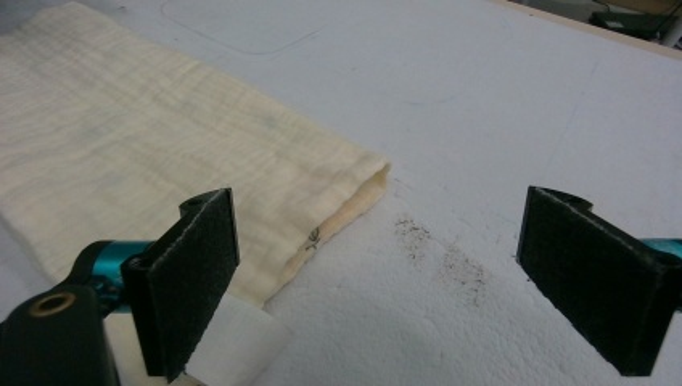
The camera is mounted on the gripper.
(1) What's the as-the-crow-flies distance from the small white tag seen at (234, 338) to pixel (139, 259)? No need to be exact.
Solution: 85 mm
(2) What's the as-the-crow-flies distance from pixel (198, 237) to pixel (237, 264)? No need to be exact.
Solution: 27 mm
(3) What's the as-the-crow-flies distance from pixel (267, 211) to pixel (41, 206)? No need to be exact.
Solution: 113 mm
